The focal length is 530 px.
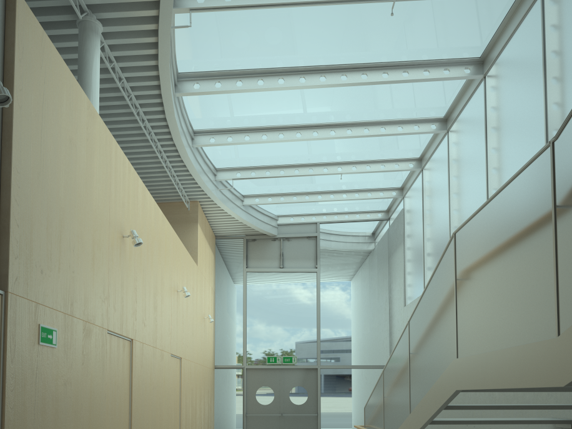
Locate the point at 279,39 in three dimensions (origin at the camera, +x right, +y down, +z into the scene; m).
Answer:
(-0.08, -2.16, 7.77)

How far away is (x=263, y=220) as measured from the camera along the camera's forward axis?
1424 centimetres

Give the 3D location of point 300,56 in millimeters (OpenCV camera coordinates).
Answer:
(207, -2065, 8146)

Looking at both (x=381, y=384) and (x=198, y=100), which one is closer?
(x=381, y=384)

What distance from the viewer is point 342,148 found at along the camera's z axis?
11073mm

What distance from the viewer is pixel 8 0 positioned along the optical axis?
4.14 meters

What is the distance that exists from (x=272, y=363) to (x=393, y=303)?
3.54 metres

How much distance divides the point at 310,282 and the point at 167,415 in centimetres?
719

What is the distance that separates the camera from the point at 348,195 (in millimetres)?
13377

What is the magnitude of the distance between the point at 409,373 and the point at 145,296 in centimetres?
358

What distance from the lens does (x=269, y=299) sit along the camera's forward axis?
14.3 m

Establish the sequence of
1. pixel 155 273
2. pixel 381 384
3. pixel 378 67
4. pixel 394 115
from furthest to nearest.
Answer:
pixel 394 115
pixel 378 67
pixel 155 273
pixel 381 384

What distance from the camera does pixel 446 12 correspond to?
7494mm

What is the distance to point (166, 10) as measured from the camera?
6.24m

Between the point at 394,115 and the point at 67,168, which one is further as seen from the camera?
the point at 394,115

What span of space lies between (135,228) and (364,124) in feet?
16.4

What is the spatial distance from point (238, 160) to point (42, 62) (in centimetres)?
693

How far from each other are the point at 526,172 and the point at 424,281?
319 inches

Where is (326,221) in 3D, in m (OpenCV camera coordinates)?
(1.10, 0.22, 14.94)

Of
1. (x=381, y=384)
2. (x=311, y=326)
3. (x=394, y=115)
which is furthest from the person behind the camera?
(x=311, y=326)

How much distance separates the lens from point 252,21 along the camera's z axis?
740 cm

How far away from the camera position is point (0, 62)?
156 inches

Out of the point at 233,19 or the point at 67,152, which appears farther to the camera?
the point at 233,19
